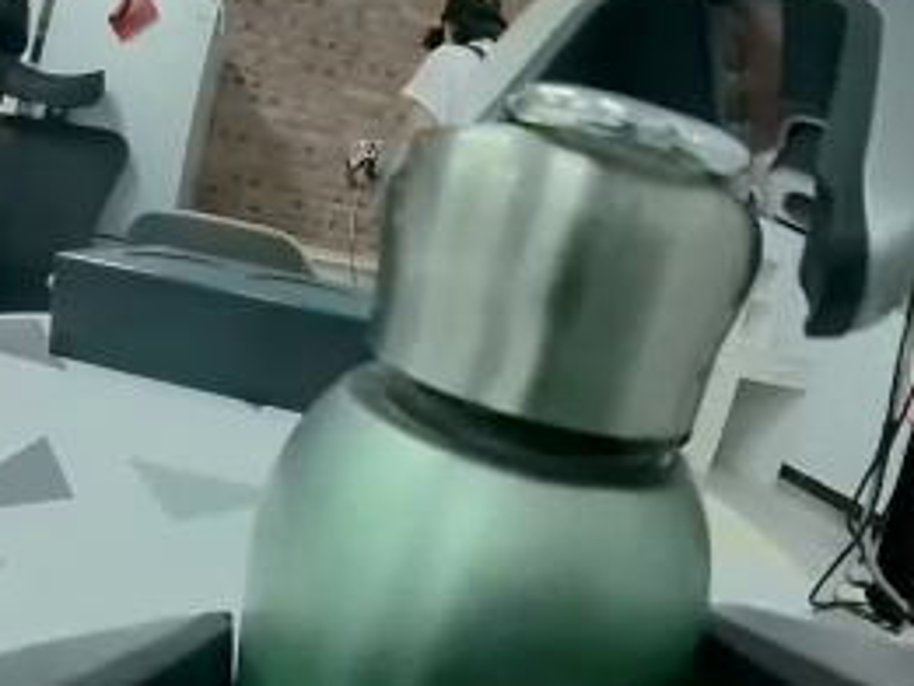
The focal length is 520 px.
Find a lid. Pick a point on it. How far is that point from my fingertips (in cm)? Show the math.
Where the fingertips would meet: pixel (491, 598), depth ≈ 11.0 cm
Lid: pixel (565, 250), depth ≈ 7.0 cm
Ahead = object depth − fingertip depth = 7.0 − 11.0 = -4.0 cm
Right of the fingertips ≈ 0.7 cm
Down from the fingertips ≈ -6.8 cm
Total distance = √(ahead² + right² + down²) = √((-4.0)² + 0.7² + (-6.8)²) = 7.9 cm
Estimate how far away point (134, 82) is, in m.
1.361
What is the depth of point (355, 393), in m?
0.089
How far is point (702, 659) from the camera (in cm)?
9.2
